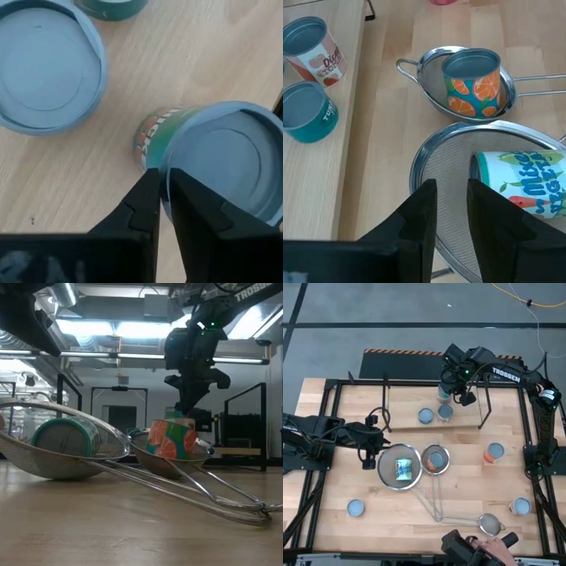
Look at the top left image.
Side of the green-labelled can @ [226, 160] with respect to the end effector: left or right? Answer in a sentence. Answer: Relative to the gripper, the green-labelled can @ [226, 160] is on the right.
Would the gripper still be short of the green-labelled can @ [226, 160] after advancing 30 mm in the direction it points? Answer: no
